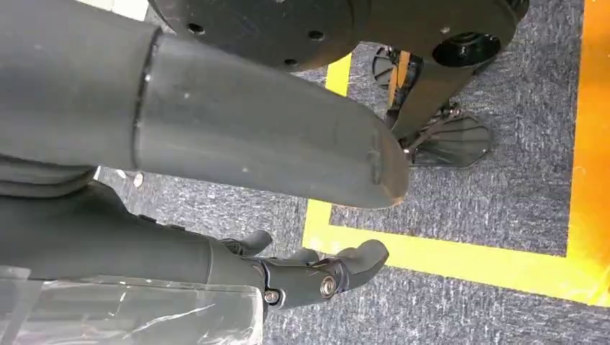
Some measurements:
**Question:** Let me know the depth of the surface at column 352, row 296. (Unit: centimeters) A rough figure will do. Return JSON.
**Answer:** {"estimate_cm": 62}

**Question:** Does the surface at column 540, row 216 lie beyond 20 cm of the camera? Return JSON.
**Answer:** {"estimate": true}

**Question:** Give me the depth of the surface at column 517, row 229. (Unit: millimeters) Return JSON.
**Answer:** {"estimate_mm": 496}

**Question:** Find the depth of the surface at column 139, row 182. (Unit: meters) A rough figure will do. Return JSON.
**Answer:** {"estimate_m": 1.09}

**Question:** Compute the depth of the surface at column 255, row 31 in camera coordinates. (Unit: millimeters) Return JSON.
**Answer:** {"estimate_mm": 164}

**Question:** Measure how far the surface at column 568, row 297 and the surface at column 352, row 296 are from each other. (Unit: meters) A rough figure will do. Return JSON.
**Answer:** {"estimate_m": 0.34}

